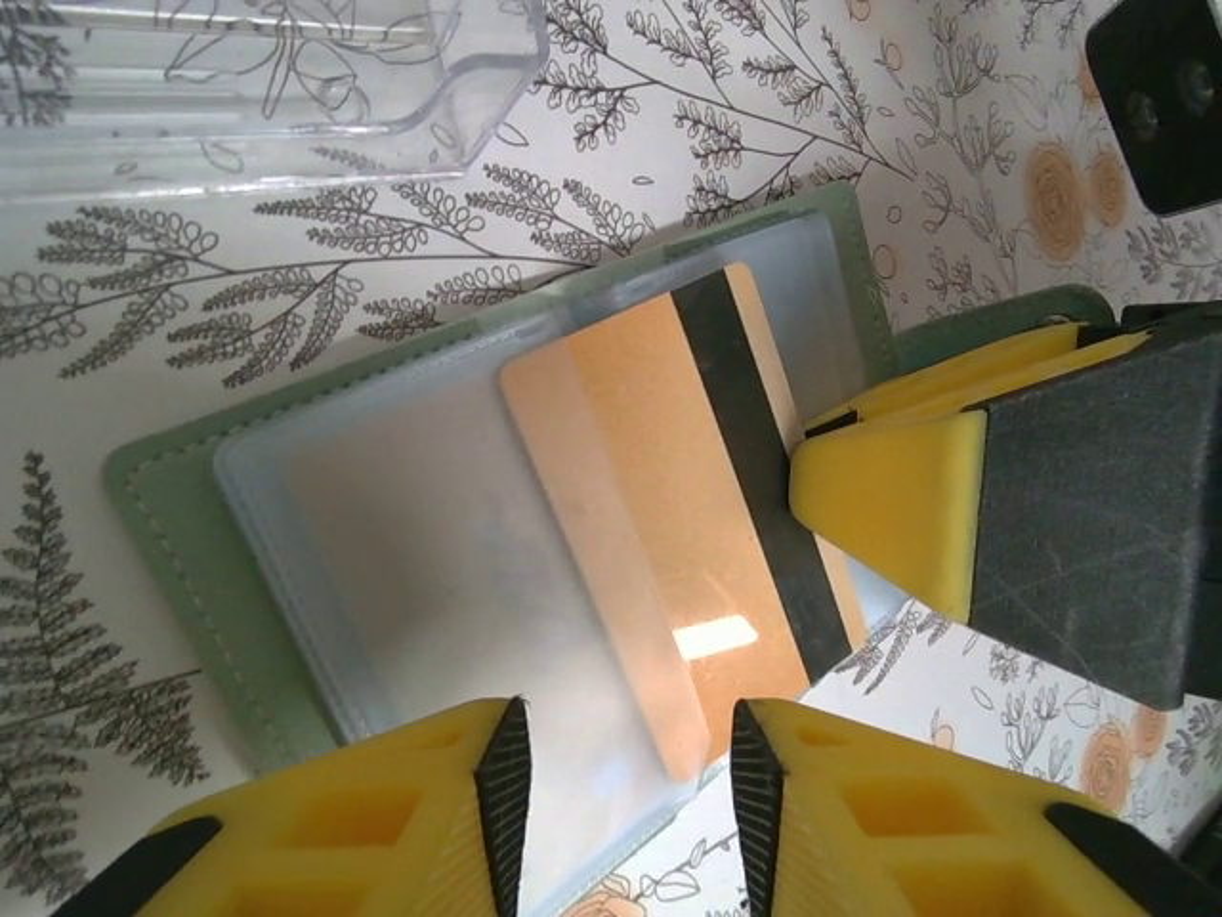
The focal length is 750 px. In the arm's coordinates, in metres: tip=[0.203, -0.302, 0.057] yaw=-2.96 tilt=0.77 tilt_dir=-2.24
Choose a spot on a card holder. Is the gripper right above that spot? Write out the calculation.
Card holder: pixel (174, 554)
Spot straight below the gripper: (510, 677)
Error right in the picture: about -0.047 m
Error up in the picture: about 0.022 m
Picture right, in the arm's axes = (cos(yaw), sin(yaw)) = (cos(-2.96), sin(-2.96)) = (-0.984, -0.181)
Picture up, in the arm's axes = (-sin(yaw), cos(yaw)) = (0.181, -0.984)
Move = error right * picture right + error up * picture up = -0.047 * (-0.984, -0.181) + 0.022 * (0.181, -0.984) = (0.050, -0.013) m
New position = tip + move = (0.203, -0.302) + (0.050, -0.013) = (0.253, -0.315) m
Length of the move = sqrt(0.050^2 + (-0.013)^2) = 0.052 m
Lined up (within 0.02 m)? 0.052 >= 0.02, so no
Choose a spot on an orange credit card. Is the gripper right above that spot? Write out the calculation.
Orange credit card: pixel (650, 497)
Spot straight below the gripper: (510, 677)
Error right in the picture: about 0.026 m
Error up in the picture: about 0.028 m
Picture right, in the arm's axes = (cos(yaw), sin(yaw)) = (cos(-2.96), sin(-2.96)) = (-0.984, -0.181)
Picture up, in the arm's axes = (-sin(yaw), cos(yaw)) = (0.181, -0.984)
Move = error right * picture right + error up * picture up = 0.026 * (-0.984, -0.181) + 0.028 * (0.181, -0.984) = (-0.021, -0.032) m
New position = tip + move = (0.203, -0.302) + (-0.021, -0.032) = (0.182, -0.334) m
Length of the move = sqrt((-0.021)^2 + (-0.032)^2) = 0.038 m
Lined up (within 0.02 m)? 0.038 >= 0.02, so no
